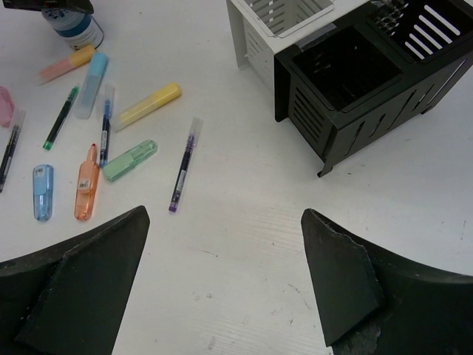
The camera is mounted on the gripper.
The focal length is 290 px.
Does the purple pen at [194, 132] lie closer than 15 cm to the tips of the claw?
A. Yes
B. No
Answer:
B
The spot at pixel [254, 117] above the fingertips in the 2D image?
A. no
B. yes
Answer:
B
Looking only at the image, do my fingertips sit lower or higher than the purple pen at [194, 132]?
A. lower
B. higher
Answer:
A
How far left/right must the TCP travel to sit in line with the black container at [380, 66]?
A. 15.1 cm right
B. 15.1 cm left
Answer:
A
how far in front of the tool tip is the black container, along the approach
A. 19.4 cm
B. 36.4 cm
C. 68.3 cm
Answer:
A
